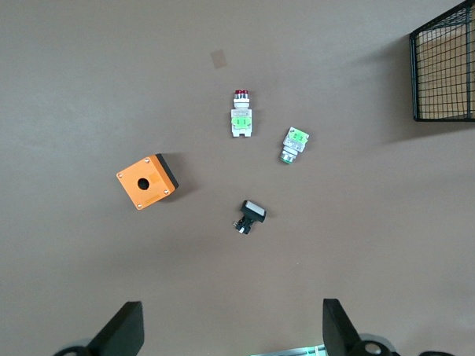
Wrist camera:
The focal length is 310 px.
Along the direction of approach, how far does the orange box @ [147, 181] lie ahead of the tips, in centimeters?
Still 39.1 cm.
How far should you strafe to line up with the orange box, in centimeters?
About 18.3 cm left.
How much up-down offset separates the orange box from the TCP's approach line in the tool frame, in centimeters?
Roughly 4.8 cm up.
